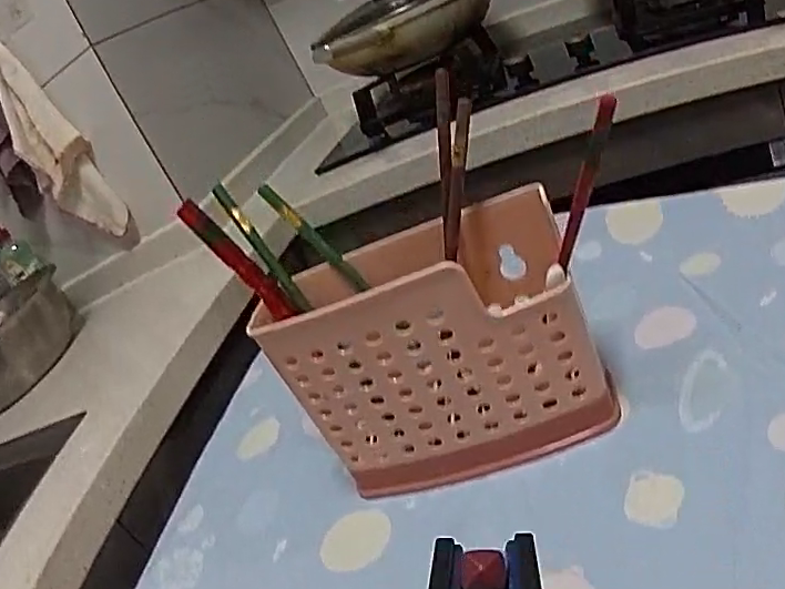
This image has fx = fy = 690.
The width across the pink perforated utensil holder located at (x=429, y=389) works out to 180 mm.
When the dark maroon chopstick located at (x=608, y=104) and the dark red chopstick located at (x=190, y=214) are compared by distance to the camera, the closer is the dark maroon chopstick.
